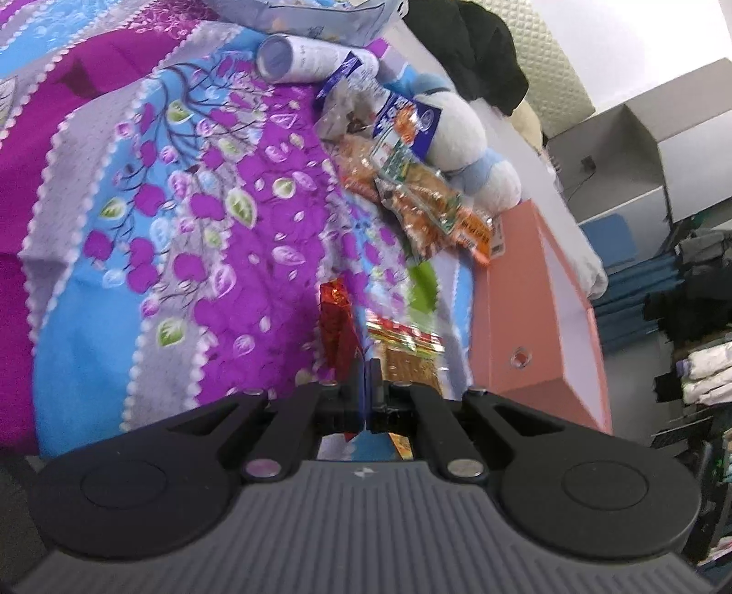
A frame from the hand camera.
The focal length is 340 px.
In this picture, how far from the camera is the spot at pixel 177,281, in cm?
18.5
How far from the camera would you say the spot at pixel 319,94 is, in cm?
35.5
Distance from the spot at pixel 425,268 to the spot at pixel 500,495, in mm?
334
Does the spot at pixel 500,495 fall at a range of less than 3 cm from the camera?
no
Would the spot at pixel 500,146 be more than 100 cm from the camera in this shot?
no
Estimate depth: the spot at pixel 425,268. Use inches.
14.8
